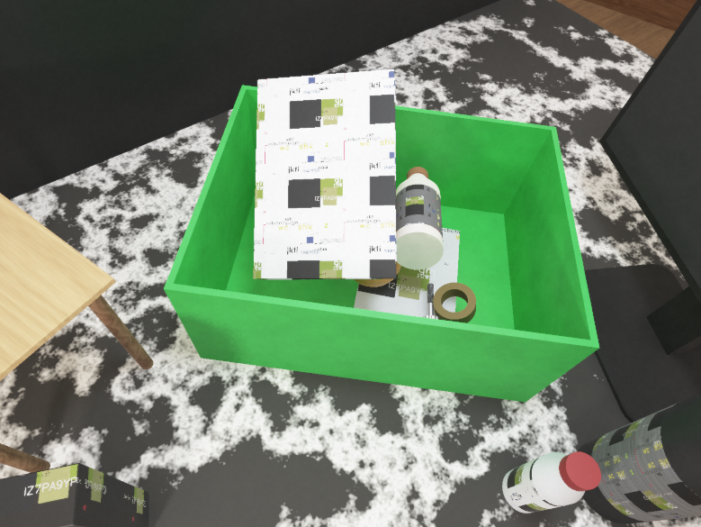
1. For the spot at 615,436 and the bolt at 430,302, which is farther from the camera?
The bolt at 430,302 is deeper.
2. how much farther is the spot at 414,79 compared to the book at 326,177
Looks like 16.2 inches.
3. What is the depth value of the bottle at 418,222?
The bottle at 418,222 sits about 20.4 inches away.
